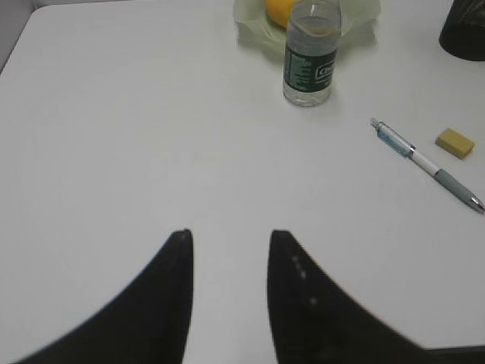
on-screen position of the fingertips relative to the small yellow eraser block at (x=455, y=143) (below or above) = Below.
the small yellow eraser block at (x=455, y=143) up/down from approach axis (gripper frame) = 8 centimetres down.
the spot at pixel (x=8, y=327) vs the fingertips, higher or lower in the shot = Lower.
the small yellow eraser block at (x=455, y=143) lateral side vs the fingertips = Right.
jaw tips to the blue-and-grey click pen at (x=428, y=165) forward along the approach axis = 29 centimetres.
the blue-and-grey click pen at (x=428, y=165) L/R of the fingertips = Right.
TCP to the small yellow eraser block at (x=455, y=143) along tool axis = 31 centimetres.
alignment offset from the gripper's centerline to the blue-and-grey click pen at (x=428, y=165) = 21 centimetres right, then 9 centimetres down.
